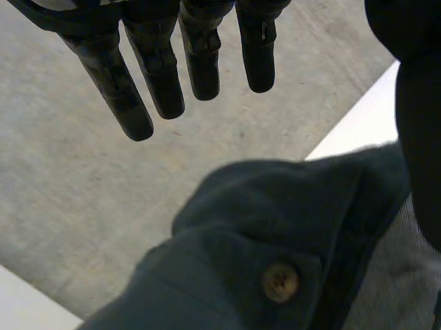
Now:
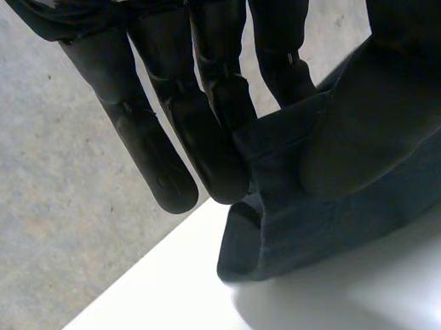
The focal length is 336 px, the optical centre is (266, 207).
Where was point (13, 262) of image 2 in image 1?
[150, 198]
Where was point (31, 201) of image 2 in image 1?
[161, 130]
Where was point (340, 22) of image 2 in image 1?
out of view
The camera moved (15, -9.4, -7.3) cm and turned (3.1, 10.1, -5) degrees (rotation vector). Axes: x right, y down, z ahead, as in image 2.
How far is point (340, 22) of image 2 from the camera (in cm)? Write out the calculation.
Match in image 1: out of view, so can't triangulate
Estimated depth ≈ 74.7 cm
